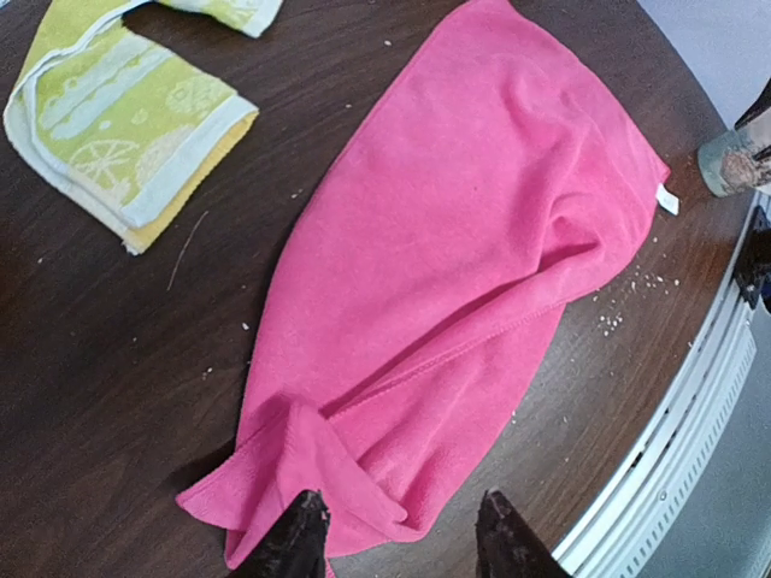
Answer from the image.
Of left or right, which half of the picture contains the part of the green towel near (x=116, y=121)?
Answer: left
Which half of a mirrored copy of this photo contains the part of the green towel near (x=116, y=121), left or right?
Answer: right
